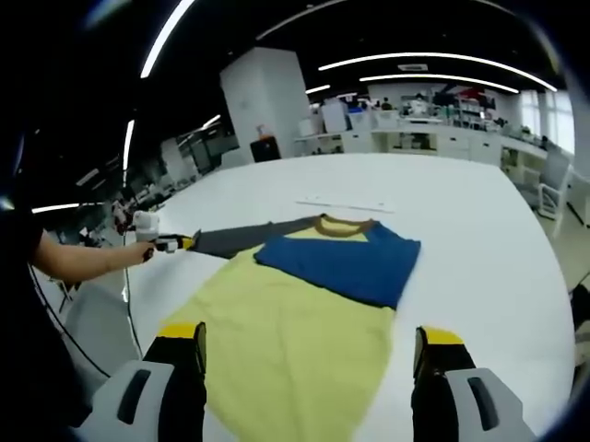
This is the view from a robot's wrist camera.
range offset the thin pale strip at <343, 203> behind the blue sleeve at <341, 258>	7.1 in.
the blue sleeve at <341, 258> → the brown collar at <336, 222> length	5.0 in.
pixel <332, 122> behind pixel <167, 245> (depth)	68.9 in.
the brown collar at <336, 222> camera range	17.1 in.
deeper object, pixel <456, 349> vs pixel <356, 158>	Pixel <356, 158>.
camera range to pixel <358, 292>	10.3 in.
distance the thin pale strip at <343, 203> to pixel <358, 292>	11.8 in.
